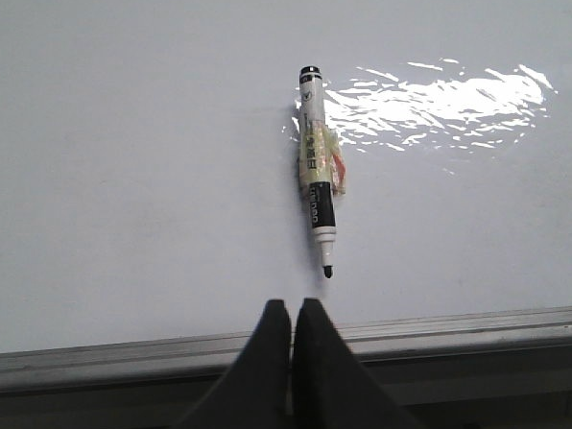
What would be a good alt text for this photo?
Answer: A gripper's view of an open marker on a glossy, light-coloured surface.
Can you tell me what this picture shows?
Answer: An uncapped black-tipped marker lies over a small crumpled yellowish and reddish item on a shiny pale surface, with a dark gripper at the bottom edge.
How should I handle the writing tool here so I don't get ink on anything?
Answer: Hold it by the barrel and keep the exposed black tip from touching anything.
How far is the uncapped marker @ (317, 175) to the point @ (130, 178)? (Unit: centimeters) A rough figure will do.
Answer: 12 cm
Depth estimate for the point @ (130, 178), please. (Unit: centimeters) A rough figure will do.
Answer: 31 cm
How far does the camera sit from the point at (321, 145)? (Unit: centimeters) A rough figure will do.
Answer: 29 cm
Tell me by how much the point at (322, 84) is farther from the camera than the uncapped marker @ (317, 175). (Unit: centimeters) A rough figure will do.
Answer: 5 cm
